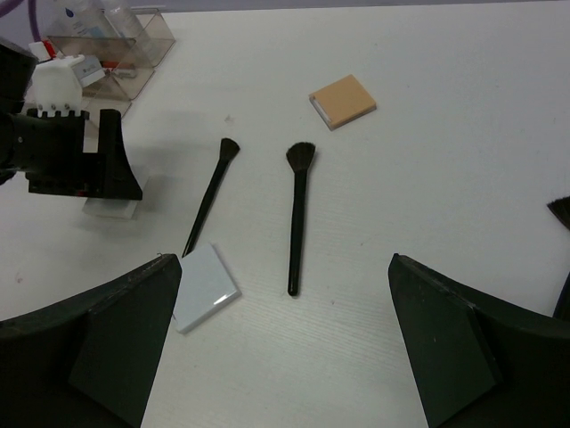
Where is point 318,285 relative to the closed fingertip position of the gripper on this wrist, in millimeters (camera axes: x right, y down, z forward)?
(37, 53, 209)

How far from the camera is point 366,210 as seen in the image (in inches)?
15.15

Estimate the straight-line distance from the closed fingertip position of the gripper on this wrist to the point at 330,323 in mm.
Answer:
212

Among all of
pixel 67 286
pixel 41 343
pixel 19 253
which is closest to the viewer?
pixel 41 343

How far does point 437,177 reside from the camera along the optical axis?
0.383 metres

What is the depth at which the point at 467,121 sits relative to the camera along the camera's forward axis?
1.340 ft

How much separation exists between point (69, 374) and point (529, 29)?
0.594 meters

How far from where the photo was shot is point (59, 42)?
648 mm

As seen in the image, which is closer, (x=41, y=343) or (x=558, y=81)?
(x=41, y=343)

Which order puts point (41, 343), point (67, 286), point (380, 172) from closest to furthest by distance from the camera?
1. point (41, 343)
2. point (380, 172)
3. point (67, 286)

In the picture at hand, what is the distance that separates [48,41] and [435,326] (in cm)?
80.2

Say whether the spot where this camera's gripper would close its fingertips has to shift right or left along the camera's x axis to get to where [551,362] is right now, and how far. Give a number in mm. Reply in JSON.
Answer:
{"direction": "right", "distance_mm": 45}

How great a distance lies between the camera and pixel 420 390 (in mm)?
114

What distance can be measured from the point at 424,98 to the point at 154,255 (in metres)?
0.387

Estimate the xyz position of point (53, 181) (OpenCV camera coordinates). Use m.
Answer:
(-0.241, -0.033, 0.368)

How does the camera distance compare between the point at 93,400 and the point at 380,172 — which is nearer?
the point at 93,400

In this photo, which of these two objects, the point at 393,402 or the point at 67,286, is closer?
the point at 393,402

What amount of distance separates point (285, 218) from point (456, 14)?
393 mm

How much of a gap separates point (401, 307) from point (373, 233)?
24.5 cm

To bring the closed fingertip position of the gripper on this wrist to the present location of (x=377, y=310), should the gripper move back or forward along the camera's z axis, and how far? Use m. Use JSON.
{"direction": "forward", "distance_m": 0.183}

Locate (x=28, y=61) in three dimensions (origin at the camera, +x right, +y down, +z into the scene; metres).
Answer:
(-0.215, -0.128, 0.294)

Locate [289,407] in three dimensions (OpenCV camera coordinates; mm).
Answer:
(7, 173, 311)

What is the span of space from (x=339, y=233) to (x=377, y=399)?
6.37 inches

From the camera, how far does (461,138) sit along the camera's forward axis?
39.9cm

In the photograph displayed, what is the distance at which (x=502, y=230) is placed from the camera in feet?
1.113

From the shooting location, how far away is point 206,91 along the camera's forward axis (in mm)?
549

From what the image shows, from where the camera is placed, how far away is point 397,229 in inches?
14.41
